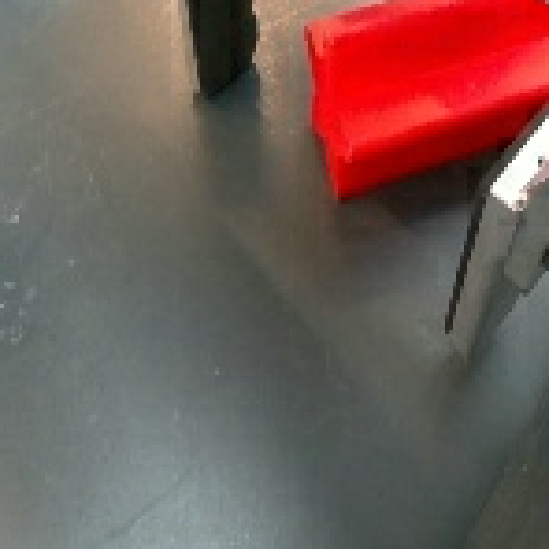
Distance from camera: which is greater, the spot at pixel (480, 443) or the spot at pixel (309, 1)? The spot at pixel (309, 1).
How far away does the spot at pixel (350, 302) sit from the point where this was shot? 0.142m.
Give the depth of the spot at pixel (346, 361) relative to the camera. 0.136m.
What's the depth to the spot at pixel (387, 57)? 0.144m.
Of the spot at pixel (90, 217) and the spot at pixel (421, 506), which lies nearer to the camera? The spot at pixel (421, 506).
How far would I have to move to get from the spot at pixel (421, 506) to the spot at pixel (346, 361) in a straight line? 0.030m.
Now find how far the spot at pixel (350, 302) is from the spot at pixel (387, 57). 0.047m.
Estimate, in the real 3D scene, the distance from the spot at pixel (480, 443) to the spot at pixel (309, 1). 0.115m.
